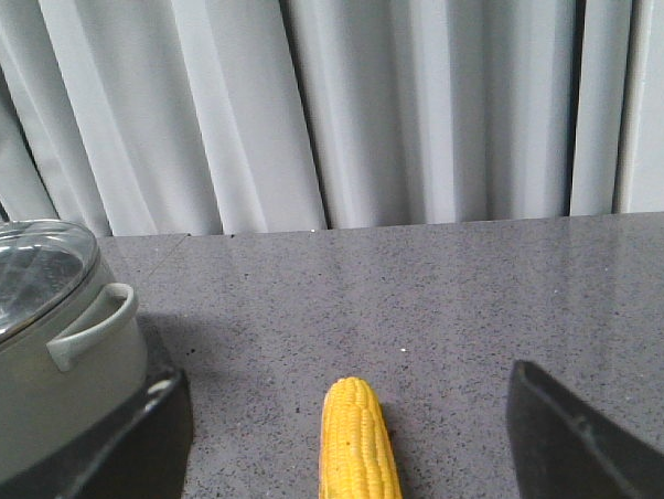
TCP centering move for the corn at 359,490 (metres): 0.008 to the right, 0.161 down
the corn at 359,490 forward separation from the jaw tips along the tool axis (metres): 0.140
